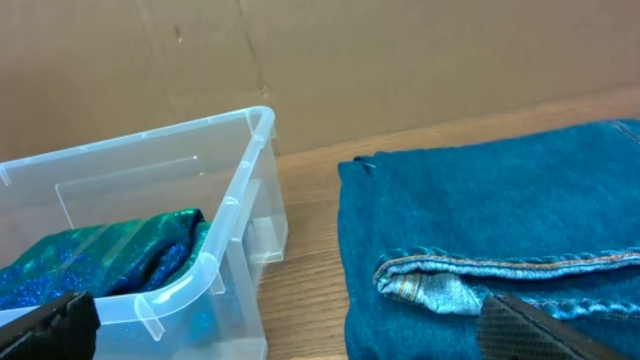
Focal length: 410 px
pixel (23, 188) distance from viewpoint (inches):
19
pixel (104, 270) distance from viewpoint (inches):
14
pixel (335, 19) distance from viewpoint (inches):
22
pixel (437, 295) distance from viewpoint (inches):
10
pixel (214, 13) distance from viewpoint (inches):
22
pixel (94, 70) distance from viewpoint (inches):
23
